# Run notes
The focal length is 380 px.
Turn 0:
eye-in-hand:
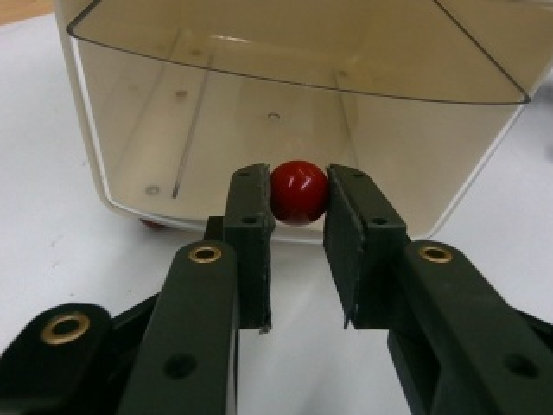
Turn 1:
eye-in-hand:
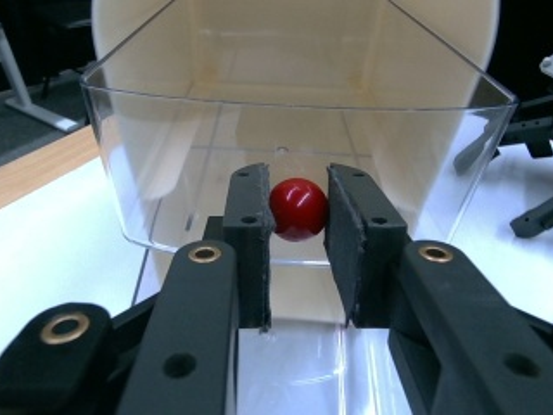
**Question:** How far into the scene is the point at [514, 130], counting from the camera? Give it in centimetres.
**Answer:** 34.3 cm

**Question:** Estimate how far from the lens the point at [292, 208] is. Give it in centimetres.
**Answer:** 10.0 cm

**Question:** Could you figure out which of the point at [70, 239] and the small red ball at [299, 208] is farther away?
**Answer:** The point at [70, 239]

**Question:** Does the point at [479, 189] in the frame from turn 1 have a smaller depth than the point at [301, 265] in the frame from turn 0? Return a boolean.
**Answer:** False

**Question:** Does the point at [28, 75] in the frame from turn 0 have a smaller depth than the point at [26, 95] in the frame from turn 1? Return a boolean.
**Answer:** True

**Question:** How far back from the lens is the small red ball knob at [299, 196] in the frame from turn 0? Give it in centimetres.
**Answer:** 10.3 cm

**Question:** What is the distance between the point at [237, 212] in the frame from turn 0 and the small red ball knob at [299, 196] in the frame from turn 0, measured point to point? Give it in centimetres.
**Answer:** 2.6 cm

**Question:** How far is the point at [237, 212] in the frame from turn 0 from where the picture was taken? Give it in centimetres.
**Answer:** 8.3 cm

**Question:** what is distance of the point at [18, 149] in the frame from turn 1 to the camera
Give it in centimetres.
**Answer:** 164.8 cm

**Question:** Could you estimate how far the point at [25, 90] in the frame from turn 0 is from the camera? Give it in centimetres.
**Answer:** 20.6 cm

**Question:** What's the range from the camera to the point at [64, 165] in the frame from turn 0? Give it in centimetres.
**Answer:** 17.1 cm

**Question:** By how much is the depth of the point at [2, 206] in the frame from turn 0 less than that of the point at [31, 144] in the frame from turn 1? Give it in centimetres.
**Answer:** 153.7 cm

